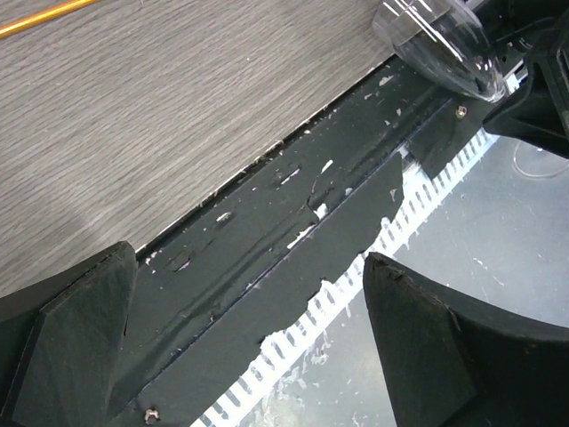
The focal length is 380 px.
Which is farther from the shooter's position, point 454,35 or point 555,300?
point 555,300

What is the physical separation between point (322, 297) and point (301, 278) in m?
0.024

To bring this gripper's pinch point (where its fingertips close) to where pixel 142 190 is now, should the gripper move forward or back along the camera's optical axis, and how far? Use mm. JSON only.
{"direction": "forward", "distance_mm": 75}

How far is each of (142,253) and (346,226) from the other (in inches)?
5.96

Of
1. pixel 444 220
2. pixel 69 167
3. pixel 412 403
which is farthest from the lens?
pixel 444 220

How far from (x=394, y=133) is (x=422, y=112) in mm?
41

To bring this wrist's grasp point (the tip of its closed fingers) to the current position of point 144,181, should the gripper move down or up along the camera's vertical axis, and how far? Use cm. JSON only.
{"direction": "up", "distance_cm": 3.8}

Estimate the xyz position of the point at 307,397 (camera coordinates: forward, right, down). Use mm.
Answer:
(283, 16, 135)

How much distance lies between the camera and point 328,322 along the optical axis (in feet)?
0.959

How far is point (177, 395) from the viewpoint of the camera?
0.233 m

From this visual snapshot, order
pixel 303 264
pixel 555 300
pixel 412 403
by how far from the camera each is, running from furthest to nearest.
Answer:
pixel 555 300 → pixel 303 264 → pixel 412 403

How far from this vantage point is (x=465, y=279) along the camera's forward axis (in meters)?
0.373

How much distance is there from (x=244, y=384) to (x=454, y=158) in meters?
0.269

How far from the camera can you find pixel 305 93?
0.282m

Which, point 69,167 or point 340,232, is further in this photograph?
point 340,232

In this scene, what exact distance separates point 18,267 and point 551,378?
22.3cm

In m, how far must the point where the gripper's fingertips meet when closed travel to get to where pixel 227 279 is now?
0.109

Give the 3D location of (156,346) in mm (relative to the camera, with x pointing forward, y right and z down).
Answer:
(228, -78, 81)

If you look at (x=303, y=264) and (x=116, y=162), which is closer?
(x=116, y=162)

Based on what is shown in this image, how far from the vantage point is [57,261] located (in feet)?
0.661

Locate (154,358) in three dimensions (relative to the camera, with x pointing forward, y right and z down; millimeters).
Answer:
(227, -79, 88)

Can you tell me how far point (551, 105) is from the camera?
0.925 ft

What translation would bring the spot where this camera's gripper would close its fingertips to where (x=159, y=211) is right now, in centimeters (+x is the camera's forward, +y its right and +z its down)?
(8.1, -6.3, -2.0)

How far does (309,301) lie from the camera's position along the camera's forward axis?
0.283 m

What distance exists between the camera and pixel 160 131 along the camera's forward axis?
229 millimetres

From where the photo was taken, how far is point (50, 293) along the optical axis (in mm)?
93

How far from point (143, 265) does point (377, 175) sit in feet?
0.629
